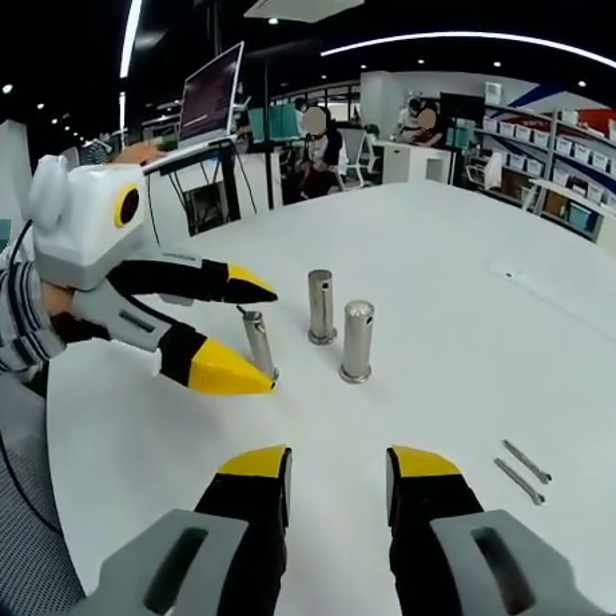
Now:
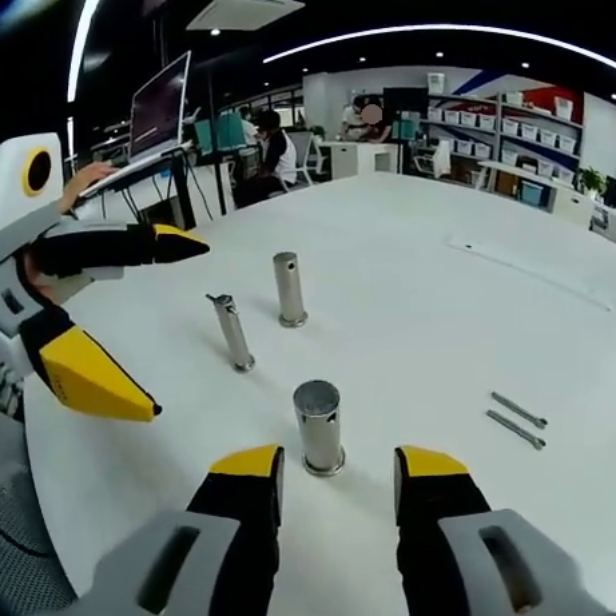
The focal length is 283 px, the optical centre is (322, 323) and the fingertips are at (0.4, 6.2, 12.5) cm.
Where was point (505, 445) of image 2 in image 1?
[508, 495]
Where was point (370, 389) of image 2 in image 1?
[388, 416]
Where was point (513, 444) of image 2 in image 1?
[515, 495]
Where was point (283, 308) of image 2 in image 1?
[314, 324]
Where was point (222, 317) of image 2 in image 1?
[250, 332]
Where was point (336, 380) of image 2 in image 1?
[356, 403]
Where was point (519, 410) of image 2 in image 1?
[526, 462]
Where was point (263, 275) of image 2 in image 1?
[299, 284]
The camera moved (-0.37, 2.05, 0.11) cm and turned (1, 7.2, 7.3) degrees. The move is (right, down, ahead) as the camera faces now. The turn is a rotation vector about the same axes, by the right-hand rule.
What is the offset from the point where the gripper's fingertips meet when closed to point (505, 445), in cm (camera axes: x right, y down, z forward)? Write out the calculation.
Match in image 1: (508, 495)
Lens distortion: too large to triangulate
Estimated depth ~ 14.4 cm
Right of the camera ~ 11.9 cm
Down from the camera ~ 8.0 cm
Offset = (right, down, depth) - fingertips = (11.9, 8.0, 14.4) - (0.4, 6.2, 12.5) = (11.5, 1.8, 1.9) cm
Would closing now pinch that exact spot? no
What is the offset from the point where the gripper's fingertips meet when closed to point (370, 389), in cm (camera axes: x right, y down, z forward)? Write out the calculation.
Match in image 1: (388, 416)
Lens distortion: too large to triangulate
Estimated depth ~ 19.1 cm
Right of the camera ~ 3.3 cm
Down from the camera ~ 4.6 cm
Offset = (right, down, depth) - fingertips = (3.3, 4.6, 19.1) - (0.4, 6.2, 12.5) = (2.9, -1.6, 6.6) cm
Would closing now pinch that exact spot? no
